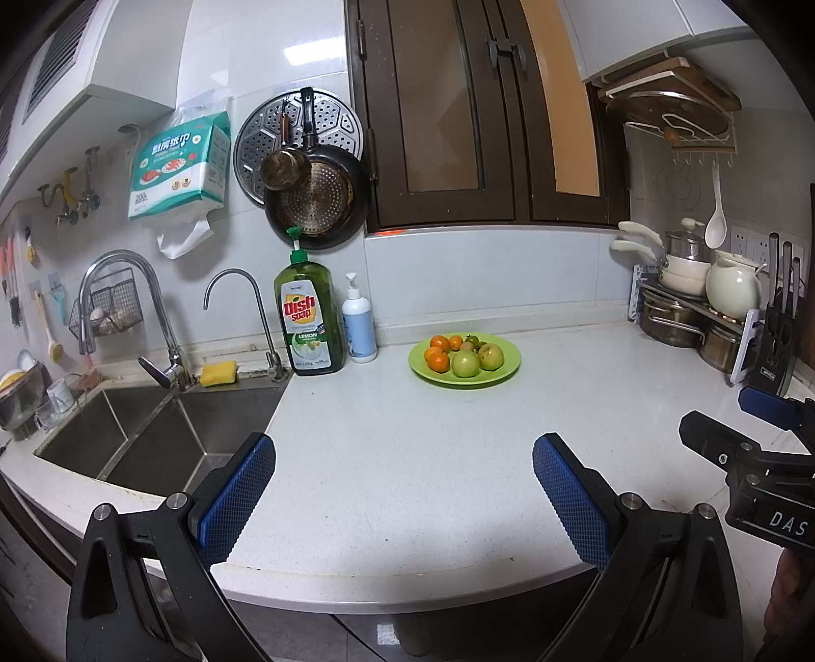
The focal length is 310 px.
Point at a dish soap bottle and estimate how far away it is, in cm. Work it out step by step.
Location: (306, 309)
Edge pixels: (277, 306), (332, 296)
Apparent size = √((332 − 277)² + (306 − 296)²) = 56 px
True size ≈ 10.7 cm
Depth = focal length × true size / apparent size = 310 × 10.7 / 56 = 59.2 cm
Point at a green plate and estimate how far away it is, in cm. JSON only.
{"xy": [485, 378], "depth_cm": 53.0}
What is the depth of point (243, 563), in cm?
23.9
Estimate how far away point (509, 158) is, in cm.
63.4
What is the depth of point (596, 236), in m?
0.654
